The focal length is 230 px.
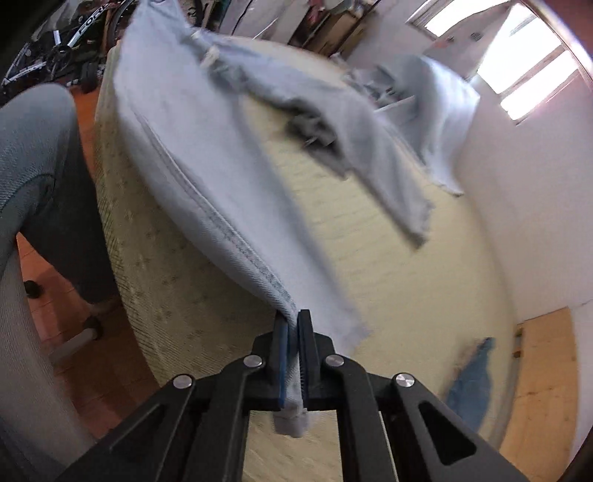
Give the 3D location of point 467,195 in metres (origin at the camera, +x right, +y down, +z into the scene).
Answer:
(1.031, -0.353, 1.023)

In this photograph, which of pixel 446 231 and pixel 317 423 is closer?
pixel 317 423

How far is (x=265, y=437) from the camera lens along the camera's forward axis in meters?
0.20

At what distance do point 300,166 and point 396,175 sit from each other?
0.888 feet

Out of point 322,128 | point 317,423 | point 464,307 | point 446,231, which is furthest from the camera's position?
point 446,231

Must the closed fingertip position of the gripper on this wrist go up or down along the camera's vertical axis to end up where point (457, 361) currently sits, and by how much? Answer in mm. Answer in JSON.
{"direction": "down", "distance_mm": 230}

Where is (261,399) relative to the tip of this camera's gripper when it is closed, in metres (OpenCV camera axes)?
(-0.011, 0.012, -0.063)

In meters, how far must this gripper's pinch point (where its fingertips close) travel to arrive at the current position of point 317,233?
0.23

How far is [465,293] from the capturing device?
0.55m

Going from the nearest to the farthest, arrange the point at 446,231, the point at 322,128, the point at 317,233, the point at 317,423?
the point at 317,423
the point at 317,233
the point at 322,128
the point at 446,231

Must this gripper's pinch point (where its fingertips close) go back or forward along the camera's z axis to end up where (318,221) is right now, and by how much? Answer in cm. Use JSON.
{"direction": "forward", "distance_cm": 22.8}

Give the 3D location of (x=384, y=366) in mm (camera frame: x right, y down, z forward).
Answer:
(150, 177, 316)

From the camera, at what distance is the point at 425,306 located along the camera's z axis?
0.42 metres

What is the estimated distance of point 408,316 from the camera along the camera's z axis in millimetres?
383

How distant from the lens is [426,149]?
732mm

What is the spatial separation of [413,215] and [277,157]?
14.81 inches

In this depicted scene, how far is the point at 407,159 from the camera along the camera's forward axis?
2.226ft

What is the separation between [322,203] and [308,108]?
0.24m

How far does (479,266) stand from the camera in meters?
0.72

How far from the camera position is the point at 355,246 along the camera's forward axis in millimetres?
378

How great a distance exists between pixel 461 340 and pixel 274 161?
24.95 inches

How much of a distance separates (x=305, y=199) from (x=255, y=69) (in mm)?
432

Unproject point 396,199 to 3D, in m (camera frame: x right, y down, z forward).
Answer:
(0.249, -0.134, 0.496)

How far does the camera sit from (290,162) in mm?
382

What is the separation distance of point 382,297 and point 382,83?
1.05m

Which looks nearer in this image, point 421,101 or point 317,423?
point 317,423

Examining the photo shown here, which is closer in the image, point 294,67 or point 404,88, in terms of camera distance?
point 294,67
